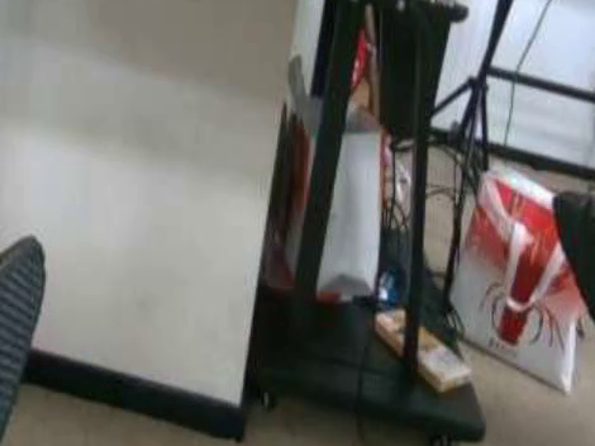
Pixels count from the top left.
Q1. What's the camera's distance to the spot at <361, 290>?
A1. 1204mm

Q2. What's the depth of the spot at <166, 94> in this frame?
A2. 851mm

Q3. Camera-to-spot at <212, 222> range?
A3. 903mm

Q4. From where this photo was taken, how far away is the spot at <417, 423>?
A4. 1056mm

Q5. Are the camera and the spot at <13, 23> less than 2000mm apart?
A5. yes

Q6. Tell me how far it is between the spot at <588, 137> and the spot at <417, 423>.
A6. 2266mm

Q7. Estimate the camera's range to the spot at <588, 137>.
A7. 2938mm

